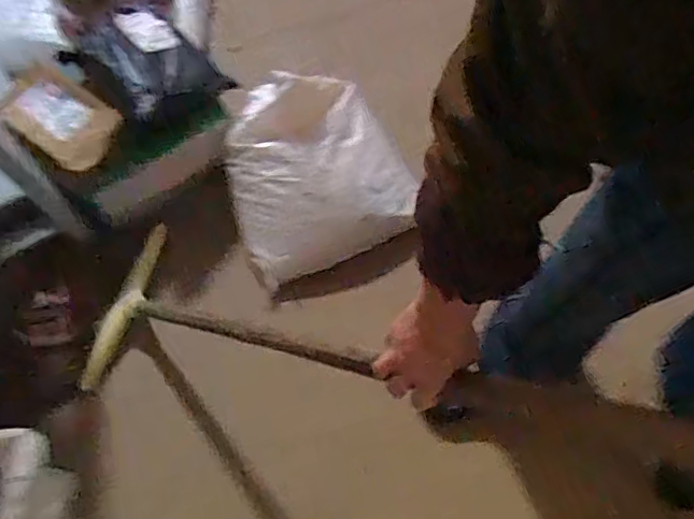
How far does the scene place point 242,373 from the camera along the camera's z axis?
3.805 ft

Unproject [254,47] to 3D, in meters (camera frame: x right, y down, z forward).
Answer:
(-0.222, -0.508, 1.469)

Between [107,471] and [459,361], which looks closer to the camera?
[459,361]

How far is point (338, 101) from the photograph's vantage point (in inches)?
48.51

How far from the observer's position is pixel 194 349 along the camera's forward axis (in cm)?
114.9

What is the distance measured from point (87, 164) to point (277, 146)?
34.5 cm

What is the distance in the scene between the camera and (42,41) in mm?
1336

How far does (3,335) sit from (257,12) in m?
0.912

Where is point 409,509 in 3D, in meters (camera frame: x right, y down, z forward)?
(0.118, 0.476, 1.175)

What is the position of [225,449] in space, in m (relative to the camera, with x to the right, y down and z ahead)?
(-0.234, 0.366, 1.186)

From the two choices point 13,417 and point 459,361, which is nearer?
point 459,361

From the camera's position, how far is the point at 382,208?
1230 millimetres

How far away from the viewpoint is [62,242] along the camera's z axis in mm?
1176

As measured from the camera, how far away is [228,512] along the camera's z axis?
127.3 centimetres

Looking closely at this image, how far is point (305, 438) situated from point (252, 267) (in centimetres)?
34.6

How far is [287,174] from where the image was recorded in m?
1.175

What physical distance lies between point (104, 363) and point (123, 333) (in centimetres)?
6.5

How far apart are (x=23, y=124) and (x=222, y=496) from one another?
2.688 feet

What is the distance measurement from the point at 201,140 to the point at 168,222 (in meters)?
0.179

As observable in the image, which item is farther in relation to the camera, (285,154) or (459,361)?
(285,154)

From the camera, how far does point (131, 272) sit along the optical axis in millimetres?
1228
